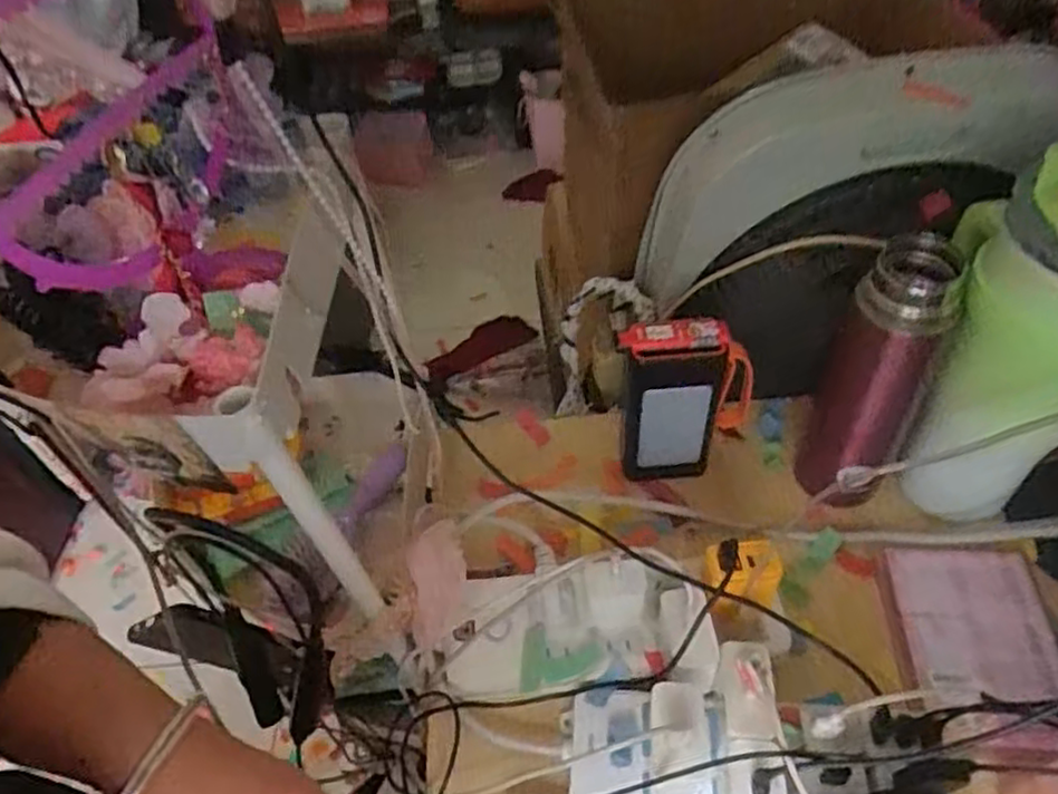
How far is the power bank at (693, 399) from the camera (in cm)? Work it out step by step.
Endpoints: (685, 318), (685, 477)
Real span ≈ 12.3 cm
Apparent span = 477 - 318 = 159 px
Focal length ≈ 760 px
Depth = focal length · real span / apparent span = 760 · 12.3 / 159 = 58.8 cm
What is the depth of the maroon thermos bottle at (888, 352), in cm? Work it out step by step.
Endpoints: (931, 232), (823, 503)
Real span ≈ 20.5 cm
Apparent span = √((931 - 823)² + (503 - 232)²) = 292 px
Depth = focal length · real span / apparent span = 760 · 20.5 / 292 = 53.4 cm
